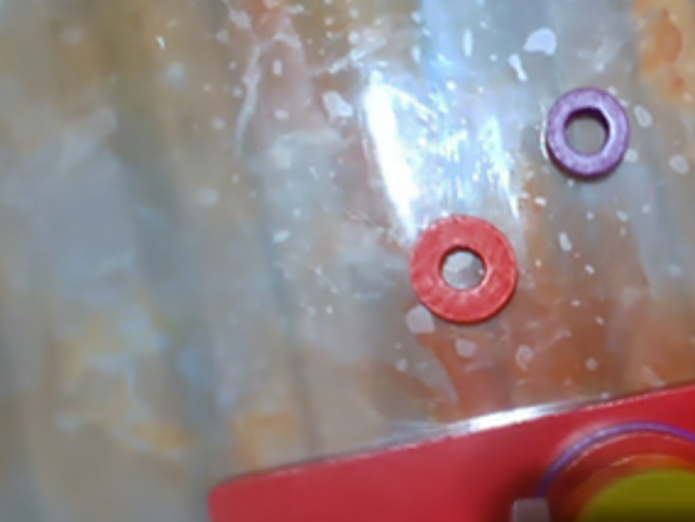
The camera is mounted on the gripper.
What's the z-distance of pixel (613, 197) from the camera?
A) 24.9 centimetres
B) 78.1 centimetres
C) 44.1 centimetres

A

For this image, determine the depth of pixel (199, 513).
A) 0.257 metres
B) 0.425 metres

A

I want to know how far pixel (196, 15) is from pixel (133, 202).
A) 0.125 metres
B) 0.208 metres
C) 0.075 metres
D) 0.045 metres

D

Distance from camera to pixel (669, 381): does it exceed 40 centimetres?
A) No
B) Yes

A

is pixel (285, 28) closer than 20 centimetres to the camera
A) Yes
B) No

B

